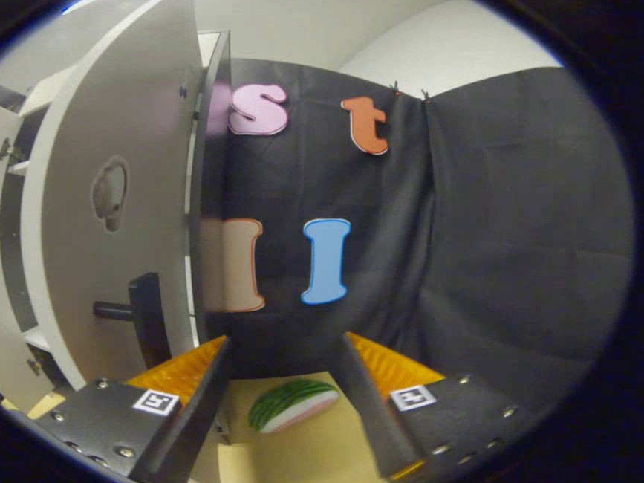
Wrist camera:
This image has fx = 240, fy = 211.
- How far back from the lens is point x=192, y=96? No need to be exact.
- From where the picture was taken, point x=192, y=96 is about 24 cm away.
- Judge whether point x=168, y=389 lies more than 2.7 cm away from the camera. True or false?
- true
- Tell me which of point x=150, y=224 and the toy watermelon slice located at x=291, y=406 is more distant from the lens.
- Checking point x=150, y=224 against the toy watermelon slice located at x=291, y=406, the farther from the camera turns out to be the toy watermelon slice located at x=291, y=406.
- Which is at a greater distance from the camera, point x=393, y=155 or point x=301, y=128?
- Of the two, point x=393, y=155 and point x=301, y=128, the farther is point x=393, y=155.
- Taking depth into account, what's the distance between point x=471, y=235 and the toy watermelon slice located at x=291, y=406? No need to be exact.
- distance from point x=471, y=235 to the toy watermelon slice located at x=291, y=406 is roughly 85 cm
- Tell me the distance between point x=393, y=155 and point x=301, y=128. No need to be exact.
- A string stretched from point x=393, y=155 to point x=301, y=128 would measure 37 cm.
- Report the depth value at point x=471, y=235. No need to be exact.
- The depth of point x=471, y=235 is 76 cm.
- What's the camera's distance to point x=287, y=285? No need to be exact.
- The z-distance from the camera to point x=287, y=285 is 74 cm.
